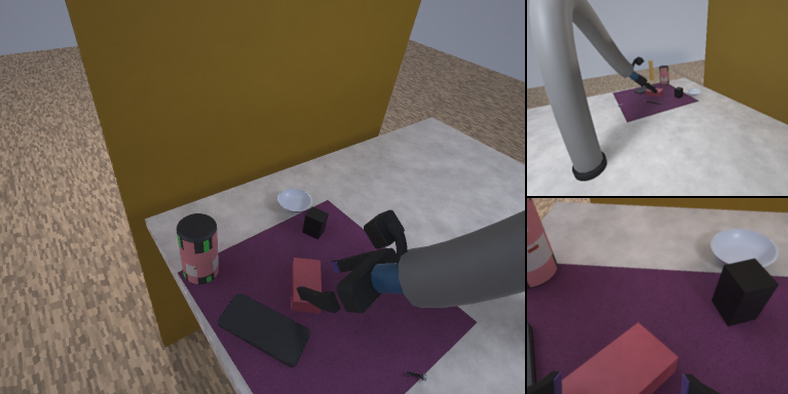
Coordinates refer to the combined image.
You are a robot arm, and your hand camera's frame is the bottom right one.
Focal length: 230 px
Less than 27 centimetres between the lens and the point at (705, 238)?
No
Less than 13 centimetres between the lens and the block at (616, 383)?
No
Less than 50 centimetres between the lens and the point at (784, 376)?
Yes
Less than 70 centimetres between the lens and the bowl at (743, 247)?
Yes
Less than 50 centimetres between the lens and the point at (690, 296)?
Yes
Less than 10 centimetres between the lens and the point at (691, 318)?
No
